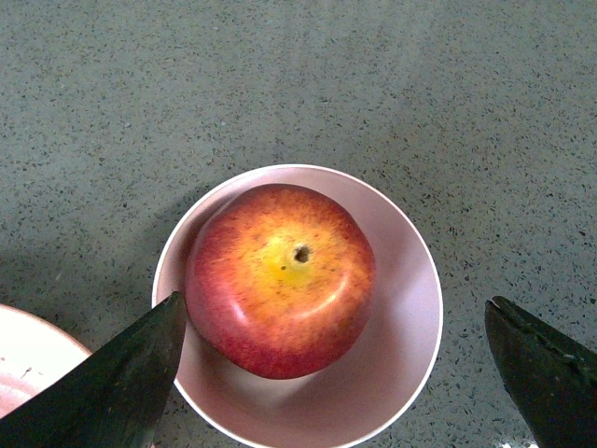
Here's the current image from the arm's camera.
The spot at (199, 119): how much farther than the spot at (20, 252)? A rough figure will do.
0.05 meters
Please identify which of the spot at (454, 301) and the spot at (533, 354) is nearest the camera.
the spot at (533, 354)
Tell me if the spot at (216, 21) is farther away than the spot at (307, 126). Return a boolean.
true
